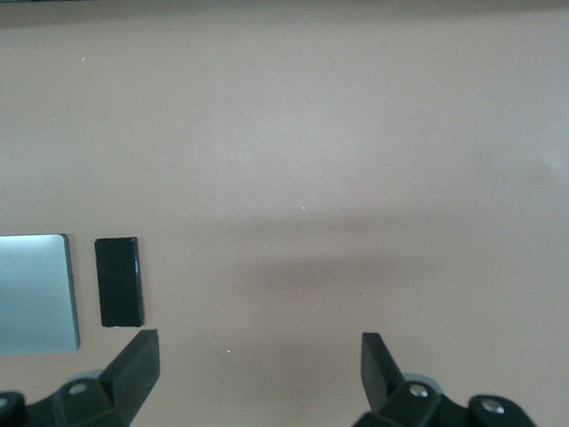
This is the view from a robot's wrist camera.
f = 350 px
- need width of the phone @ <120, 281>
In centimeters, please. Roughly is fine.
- That'd be about 7 cm.
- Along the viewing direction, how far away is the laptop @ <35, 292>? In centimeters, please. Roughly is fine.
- 59 cm from the camera.
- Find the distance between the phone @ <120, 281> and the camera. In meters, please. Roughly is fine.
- Depth: 0.59 m.
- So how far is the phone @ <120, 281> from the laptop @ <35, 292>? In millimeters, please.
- The distance is about 153 mm.
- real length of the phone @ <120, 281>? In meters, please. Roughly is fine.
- 0.15 m.
